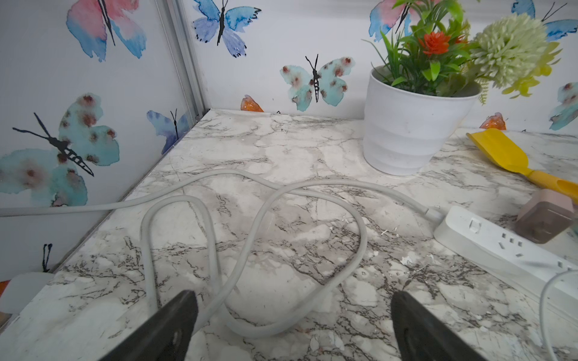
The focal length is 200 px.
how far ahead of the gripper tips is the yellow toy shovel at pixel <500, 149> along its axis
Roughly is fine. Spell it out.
Twenty-six centimetres.

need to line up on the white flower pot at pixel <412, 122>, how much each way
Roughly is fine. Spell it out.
Fourteen centimetres right, four centimetres up.

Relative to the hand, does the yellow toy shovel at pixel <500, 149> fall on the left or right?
Right.

